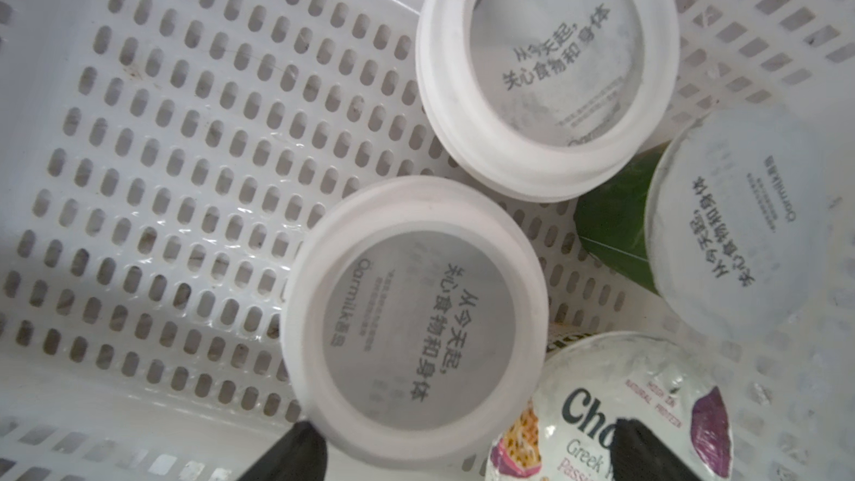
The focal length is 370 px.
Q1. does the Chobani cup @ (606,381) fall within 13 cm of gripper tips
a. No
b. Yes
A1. b. Yes

